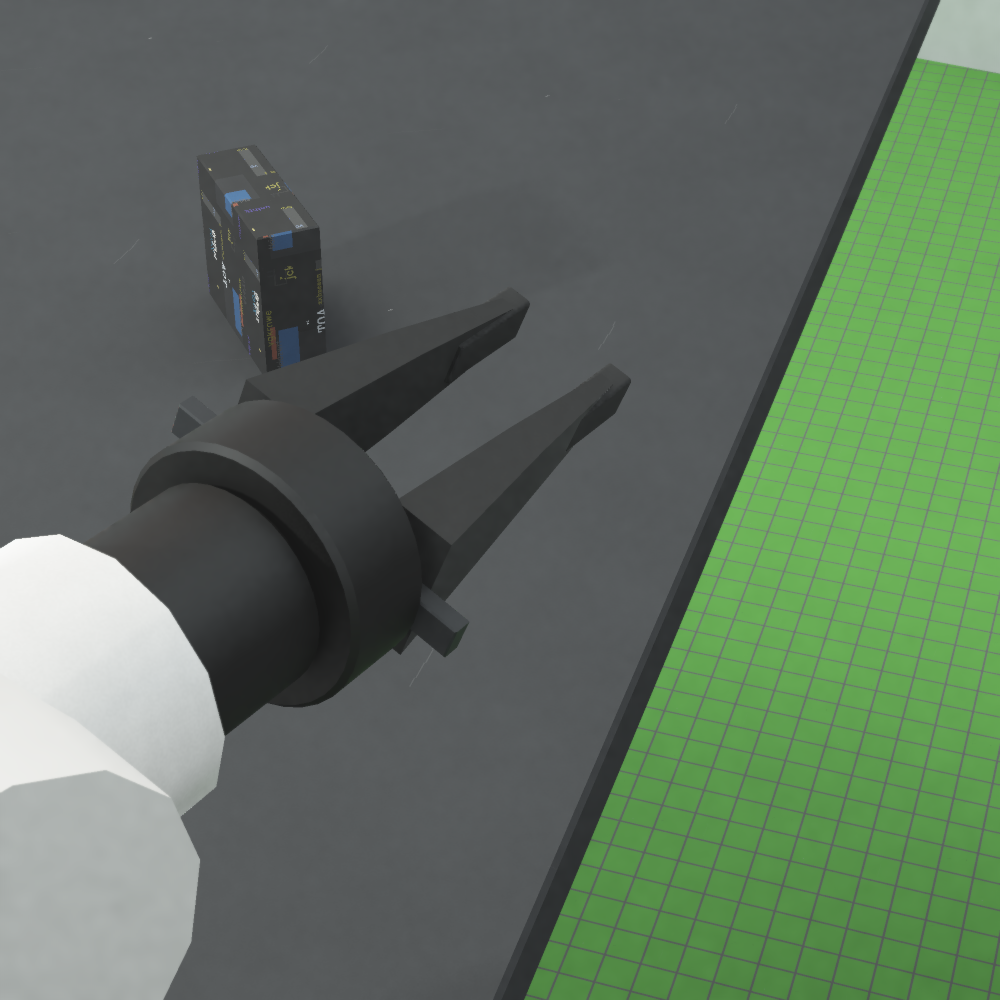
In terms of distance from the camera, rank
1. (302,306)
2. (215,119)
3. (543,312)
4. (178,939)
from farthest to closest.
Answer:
(215,119) > (543,312) > (302,306) > (178,939)

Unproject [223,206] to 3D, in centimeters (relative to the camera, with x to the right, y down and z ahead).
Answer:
(-12.2, -12.9, 91.9)

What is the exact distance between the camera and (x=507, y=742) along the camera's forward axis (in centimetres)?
73.5

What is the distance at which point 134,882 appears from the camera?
40.4 centimetres

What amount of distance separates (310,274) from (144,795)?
529 millimetres

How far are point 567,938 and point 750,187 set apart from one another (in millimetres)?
915

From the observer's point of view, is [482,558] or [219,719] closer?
[219,719]

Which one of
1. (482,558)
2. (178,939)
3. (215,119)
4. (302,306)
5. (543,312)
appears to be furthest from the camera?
(215,119)

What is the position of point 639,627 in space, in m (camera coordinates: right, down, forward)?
(0.053, 0.048, 0.787)

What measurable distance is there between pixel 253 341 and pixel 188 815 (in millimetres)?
284

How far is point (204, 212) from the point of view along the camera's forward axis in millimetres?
955

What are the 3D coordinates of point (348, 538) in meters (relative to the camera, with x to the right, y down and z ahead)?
(-0.035, 0.009, 0.479)

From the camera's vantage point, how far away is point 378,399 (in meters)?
0.549

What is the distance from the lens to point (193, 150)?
110.6 cm

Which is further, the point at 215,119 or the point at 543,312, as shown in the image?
the point at 215,119

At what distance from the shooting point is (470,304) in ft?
3.210

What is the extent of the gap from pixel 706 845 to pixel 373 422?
1400 mm

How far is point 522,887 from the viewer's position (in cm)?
68.0

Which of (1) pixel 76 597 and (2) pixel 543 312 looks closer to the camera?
(1) pixel 76 597

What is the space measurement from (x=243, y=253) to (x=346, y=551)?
0.452m

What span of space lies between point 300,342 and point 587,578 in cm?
19.0

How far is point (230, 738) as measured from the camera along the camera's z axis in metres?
0.737

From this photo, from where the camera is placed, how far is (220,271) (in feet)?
3.129
